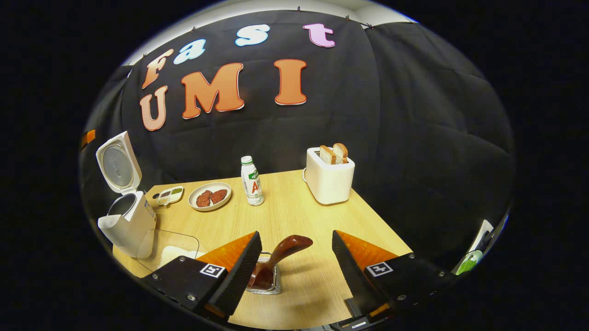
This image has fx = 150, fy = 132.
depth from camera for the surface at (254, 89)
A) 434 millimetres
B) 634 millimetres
B) 634 millimetres
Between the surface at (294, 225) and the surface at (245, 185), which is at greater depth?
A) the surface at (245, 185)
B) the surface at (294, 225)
A) the surface at (245, 185)
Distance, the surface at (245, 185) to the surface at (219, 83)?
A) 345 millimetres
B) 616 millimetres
B) 616 millimetres
